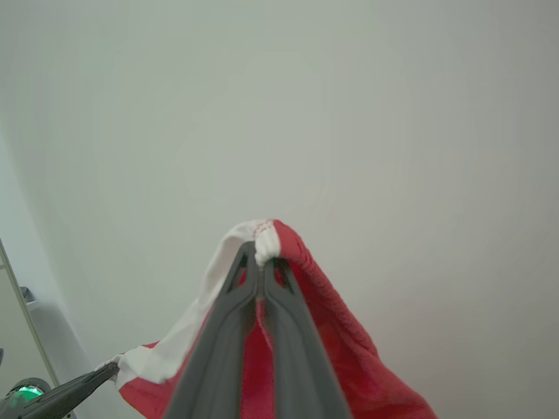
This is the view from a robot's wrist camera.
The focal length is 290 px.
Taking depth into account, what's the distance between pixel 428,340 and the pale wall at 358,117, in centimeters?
~26.0 centimetres
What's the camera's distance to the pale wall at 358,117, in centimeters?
~31.3 centimetres
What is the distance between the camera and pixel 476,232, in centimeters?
~27.8 centimetres
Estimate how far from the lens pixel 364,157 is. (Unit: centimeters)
~32.0 centimetres
